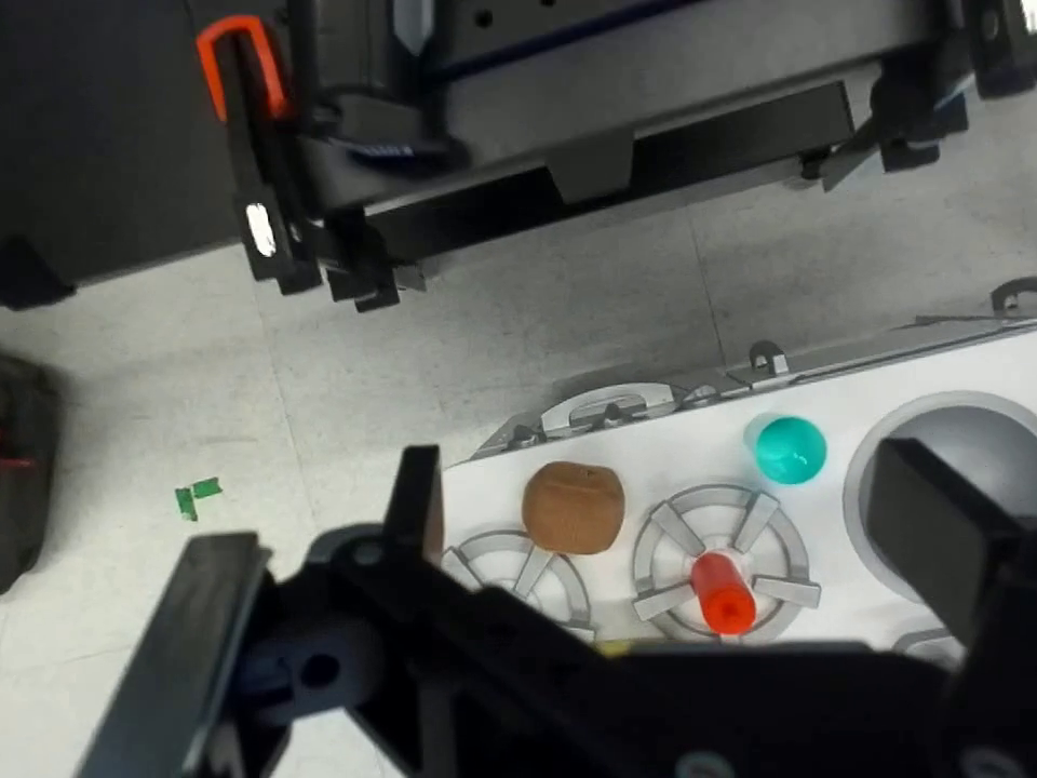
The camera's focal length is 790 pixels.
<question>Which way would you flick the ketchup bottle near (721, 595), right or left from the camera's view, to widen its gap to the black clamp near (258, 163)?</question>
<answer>right</answer>
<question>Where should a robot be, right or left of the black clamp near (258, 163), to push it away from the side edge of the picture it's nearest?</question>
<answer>left</answer>
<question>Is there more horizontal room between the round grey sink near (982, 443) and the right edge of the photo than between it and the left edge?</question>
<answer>no</answer>
